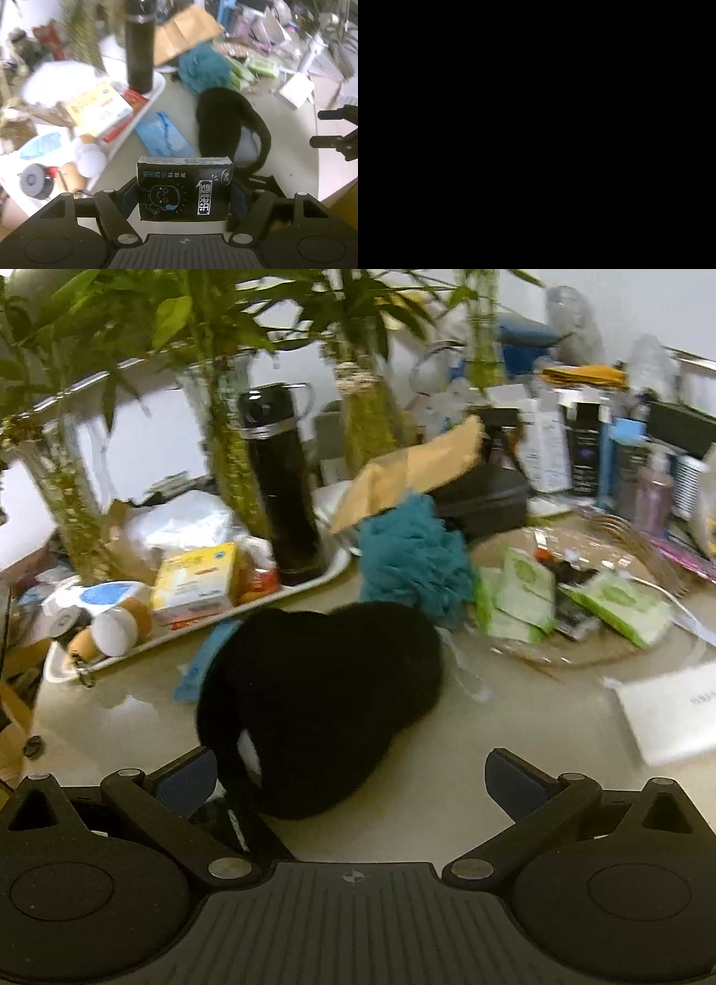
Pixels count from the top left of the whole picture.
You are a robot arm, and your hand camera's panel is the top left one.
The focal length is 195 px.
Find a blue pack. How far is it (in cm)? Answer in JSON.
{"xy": [164, 134], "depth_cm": 38.5}
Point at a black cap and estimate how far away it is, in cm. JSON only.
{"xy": [228, 121], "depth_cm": 36.5}
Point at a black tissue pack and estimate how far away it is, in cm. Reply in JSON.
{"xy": [184, 188], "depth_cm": 12.1}
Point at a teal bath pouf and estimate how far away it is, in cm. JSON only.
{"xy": [203, 68], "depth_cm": 42.5}
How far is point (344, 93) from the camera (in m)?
1.027
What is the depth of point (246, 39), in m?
0.596
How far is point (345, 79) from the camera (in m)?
1.030
